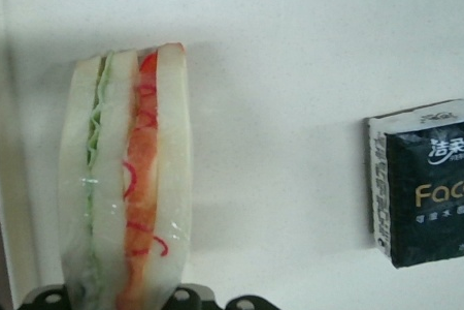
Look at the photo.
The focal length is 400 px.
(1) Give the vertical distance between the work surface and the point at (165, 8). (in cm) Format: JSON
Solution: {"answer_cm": 0.0}
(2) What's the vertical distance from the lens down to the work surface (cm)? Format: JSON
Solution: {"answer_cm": 19.3}
